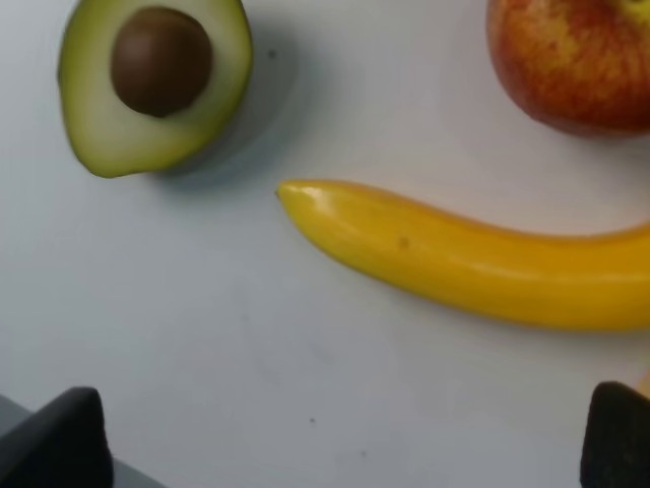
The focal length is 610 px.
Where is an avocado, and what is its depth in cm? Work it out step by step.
Pixel: (153, 82)
Opposite edges: (59, 88), (245, 88)
Size in pixels = 245 - 59 = 186 px
Actual size ≈ 6.5 cm
Depth = focal length · actual size / size in pixels = 610 · 6.5 / 186 = 21.3 cm
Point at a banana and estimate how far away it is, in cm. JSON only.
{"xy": [457, 255], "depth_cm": 21.9}
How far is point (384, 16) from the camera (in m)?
0.24
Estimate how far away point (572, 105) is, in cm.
18.3
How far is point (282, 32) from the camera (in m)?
0.25
